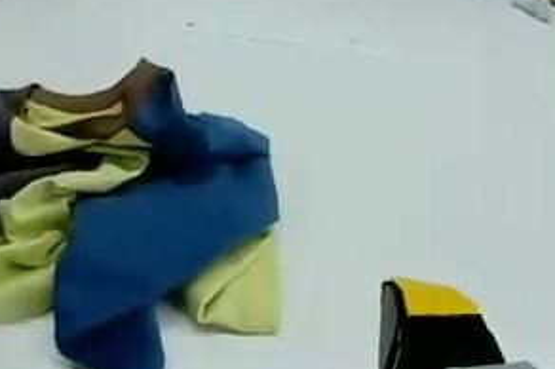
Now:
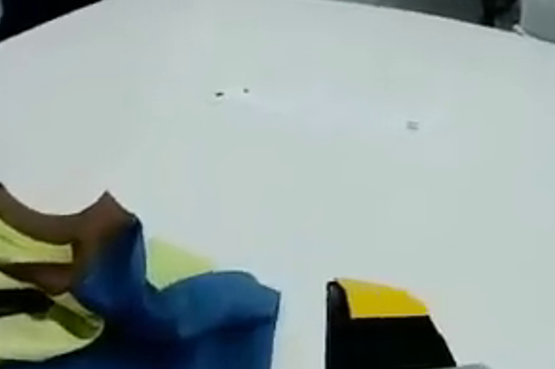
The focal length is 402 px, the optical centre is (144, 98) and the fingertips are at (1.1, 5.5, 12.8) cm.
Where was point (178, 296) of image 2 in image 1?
[206, 121]
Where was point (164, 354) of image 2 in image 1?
[196, 172]
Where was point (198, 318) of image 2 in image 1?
[221, 136]
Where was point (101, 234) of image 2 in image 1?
[145, 85]
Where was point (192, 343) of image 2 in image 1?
[215, 162]
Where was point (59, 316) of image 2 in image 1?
[112, 160]
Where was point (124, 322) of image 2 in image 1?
[168, 144]
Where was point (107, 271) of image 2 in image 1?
[153, 106]
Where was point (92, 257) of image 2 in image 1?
[141, 100]
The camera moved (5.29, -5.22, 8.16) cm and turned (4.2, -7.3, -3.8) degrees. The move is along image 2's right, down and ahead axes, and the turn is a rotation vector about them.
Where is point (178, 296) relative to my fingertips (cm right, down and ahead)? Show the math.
In image 1: (206, 121)
Lens distortion: too large to triangulate
Depth ≈ 16.6 cm
Right of the camera ≈ 1.5 cm
Down from the camera ≈ 9.0 cm
From the fingertips = (right, down, depth) - fingertips = (1.5, 9.0, 16.6) - (1.1, 5.5, 12.8) = (0.4, 3.5, 3.8) cm
Between the fingers? no
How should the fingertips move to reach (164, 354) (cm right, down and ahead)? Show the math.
In image 1: (196, 172)
Lens distortion: too large to triangulate
Depth ≈ 16.3 cm
Right of the camera ≈ 0.9 cm
Down from the camera ≈ 12.2 cm
From the fingertips = (right, down, depth) - fingertips = (0.9, 12.2, 16.3) - (1.1, 5.5, 12.8) = (-0.2, 6.7, 3.5) cm
Between the fingers? no
